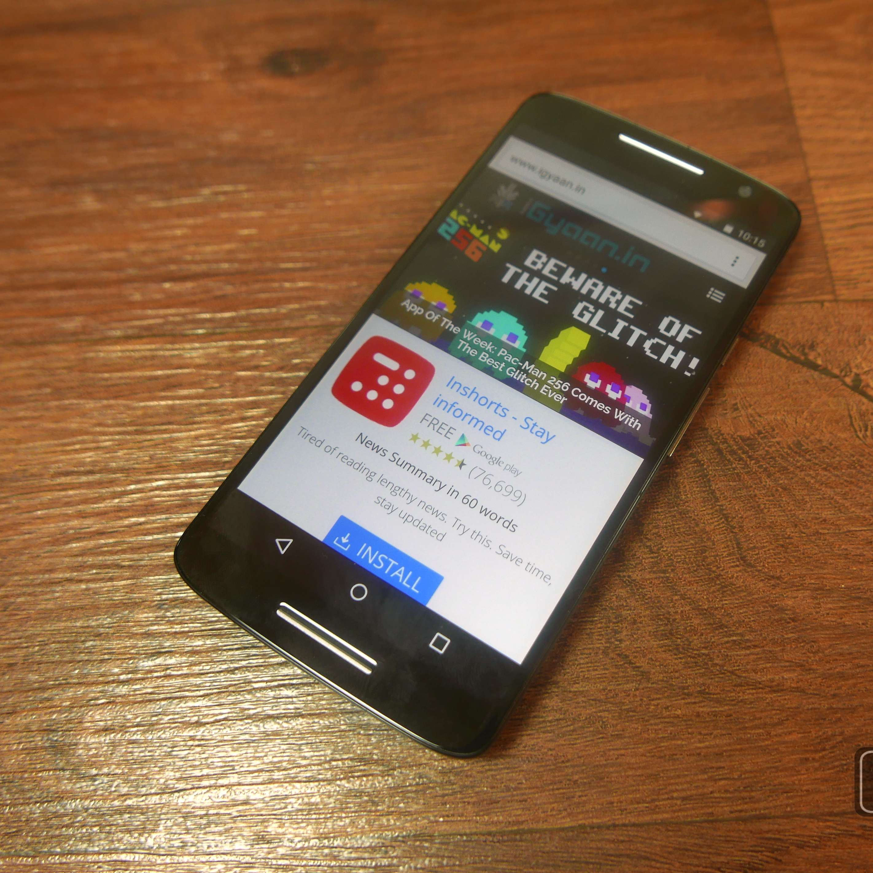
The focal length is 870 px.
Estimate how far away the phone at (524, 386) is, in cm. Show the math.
Edge pixels: (656, 131), (308, 673)
True size parallel to the image plane ~ 14.3 cm
Apparent size = sqrt((656 - 308)**2 + (673 - 131)**2) = 644 px
Distance from the camera = focal length * true size / apparent size = 870 * 14.3 / 644 = 19.3 cm
